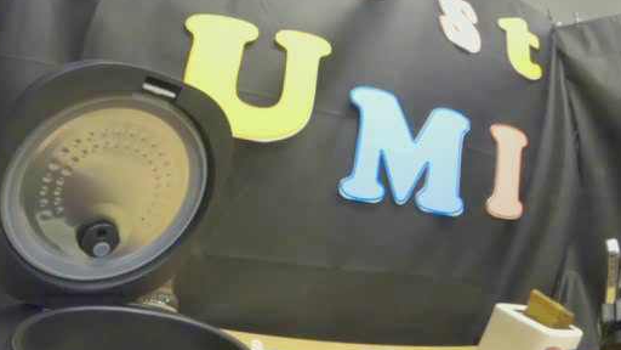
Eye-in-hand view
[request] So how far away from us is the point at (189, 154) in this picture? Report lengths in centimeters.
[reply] 38.6 centimeters
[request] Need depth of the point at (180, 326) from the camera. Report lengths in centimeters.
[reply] 36.8 centimeters
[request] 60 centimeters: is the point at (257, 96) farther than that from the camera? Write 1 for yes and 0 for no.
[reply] 1
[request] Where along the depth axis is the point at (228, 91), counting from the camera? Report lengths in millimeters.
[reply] 850 millimeters
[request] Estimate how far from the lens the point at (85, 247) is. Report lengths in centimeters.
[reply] 32.2 centimeters
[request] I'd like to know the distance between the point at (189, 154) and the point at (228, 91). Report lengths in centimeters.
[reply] 50.5 centimeters
